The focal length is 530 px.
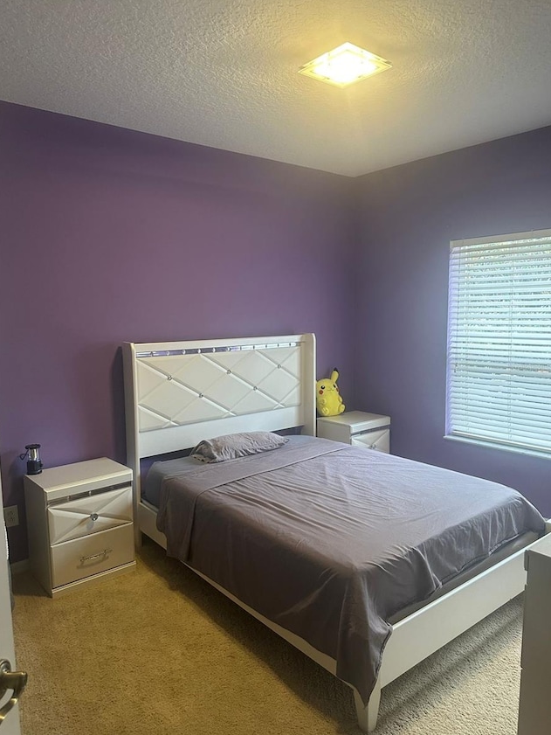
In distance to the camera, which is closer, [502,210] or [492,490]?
[492,490]

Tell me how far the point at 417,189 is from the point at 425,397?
1.68m

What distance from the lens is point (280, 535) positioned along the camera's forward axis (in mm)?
2369

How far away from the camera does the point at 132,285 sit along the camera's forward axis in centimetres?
343

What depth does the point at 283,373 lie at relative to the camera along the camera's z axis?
4.15m

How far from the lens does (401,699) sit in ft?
6.96

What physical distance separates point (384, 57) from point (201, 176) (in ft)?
5.35

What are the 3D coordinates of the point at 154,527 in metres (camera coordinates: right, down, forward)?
(-0.74, 0.98, 3.23)

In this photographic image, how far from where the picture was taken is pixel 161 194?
11.5 ft

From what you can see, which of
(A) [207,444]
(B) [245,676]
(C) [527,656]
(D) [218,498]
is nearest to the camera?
(C) [527,656]

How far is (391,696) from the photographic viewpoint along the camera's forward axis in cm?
214

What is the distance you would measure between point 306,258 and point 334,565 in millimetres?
2883

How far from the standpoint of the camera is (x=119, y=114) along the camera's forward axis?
310 centimetres

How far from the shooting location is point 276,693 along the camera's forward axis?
84.7 inches

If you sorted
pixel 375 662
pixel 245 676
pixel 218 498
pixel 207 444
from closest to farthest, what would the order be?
1. pixel 375 662
2. pixel 245 676
3. pixel 218 498
4. pixel 207 444

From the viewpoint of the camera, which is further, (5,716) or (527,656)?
(527,656)

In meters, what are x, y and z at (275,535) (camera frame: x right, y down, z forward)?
(0.00, 0.76, 2.38)

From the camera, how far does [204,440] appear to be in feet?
11.5

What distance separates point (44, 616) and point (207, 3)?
2855 millimetres

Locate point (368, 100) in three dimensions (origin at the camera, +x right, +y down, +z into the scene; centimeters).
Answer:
(52, -149, 294)

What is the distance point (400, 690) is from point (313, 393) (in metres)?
2.44

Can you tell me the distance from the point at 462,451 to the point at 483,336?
895 mm
